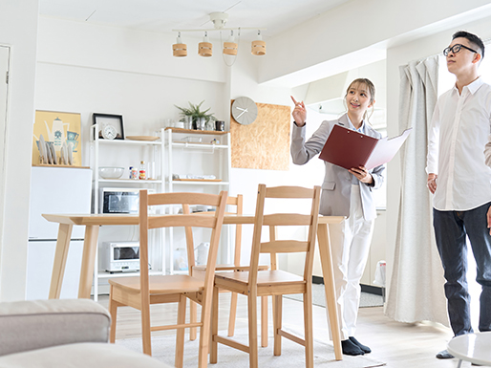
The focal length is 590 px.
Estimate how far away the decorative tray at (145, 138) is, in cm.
577.3
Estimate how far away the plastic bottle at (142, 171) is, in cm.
575.8
